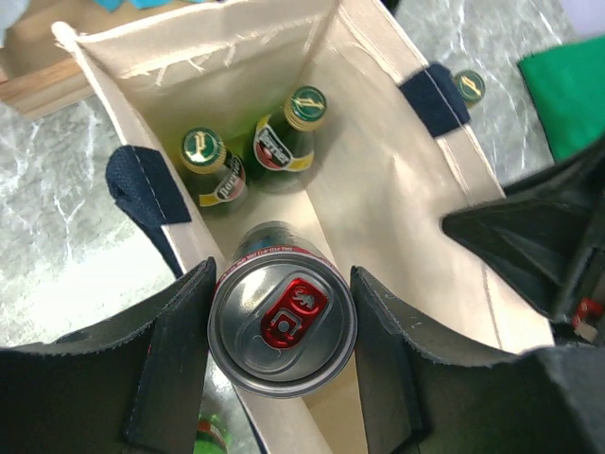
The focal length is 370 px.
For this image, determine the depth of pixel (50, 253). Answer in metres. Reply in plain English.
Depth: 0.378 m.

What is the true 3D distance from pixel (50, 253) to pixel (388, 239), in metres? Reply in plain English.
Close to 0.340 m.

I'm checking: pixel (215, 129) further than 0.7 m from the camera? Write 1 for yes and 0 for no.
0

